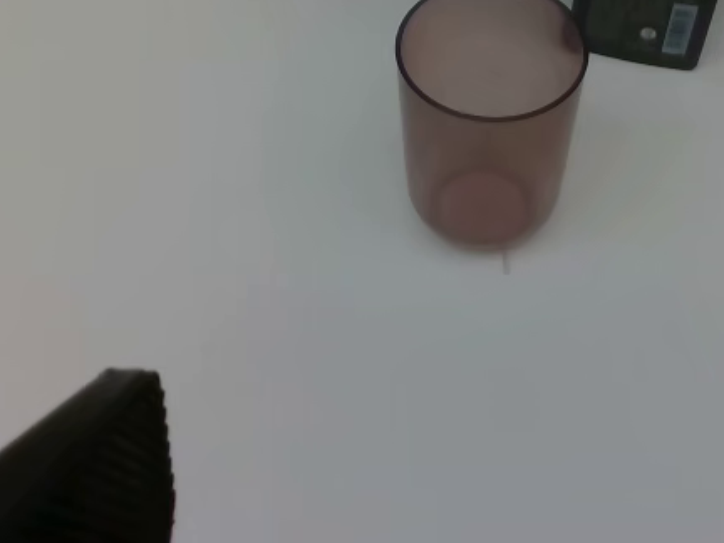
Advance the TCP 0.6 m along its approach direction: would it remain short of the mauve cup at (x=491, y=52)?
no
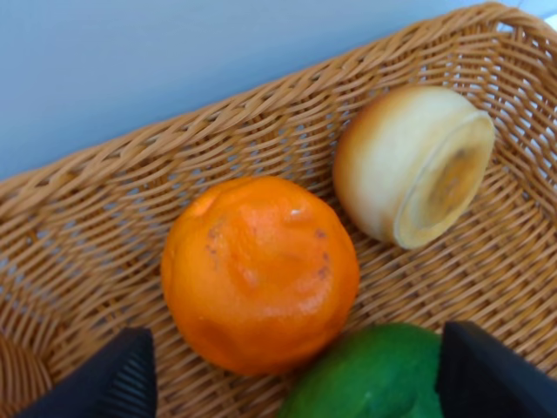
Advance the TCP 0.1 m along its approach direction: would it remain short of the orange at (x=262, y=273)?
no
